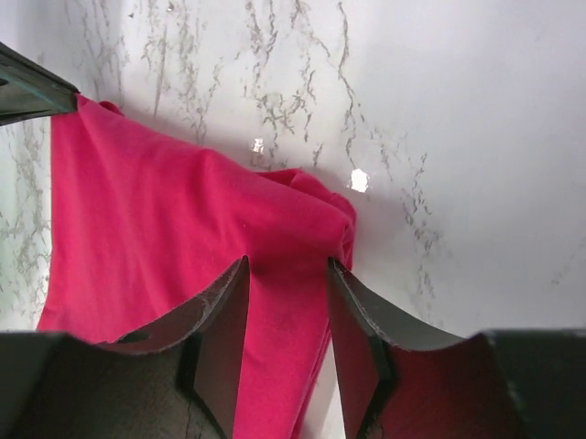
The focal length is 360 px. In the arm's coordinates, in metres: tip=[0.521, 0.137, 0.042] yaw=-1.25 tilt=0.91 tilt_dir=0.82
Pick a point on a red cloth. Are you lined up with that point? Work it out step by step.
Red cloth: pixel (156, 212)
Where the gripper would land if lowered vertically: (295, 266)
Error right in the picture ≈ -0.081 m
Error up in the picture ≈ 0.022 m
Picture right, in the arm's axes = (cos(yaw), sin(yaw)) = (cos(-1.25), sin(-1.25)) = (0.315, -0.949)
Picture up, in the arm's axes = (-sin(yaw), cos(yaw)) = (0.949, 0.315)
Move = error right * picture right + error up * picture up = -0.081 * (0.315, -0.949) + 0.022 * (0.949, 0.315) = (-0.005, 0.084) m
Target = tip + move = (0.521, 0.137) + (-0.005, 0.084) = (0.516, 0.221) m
Length of the move = sqrt((-0.005)^2 + 0.084^2) = 0.084 m
Lined up (within 0.02 m)? 0.084 >= 0.02, so no
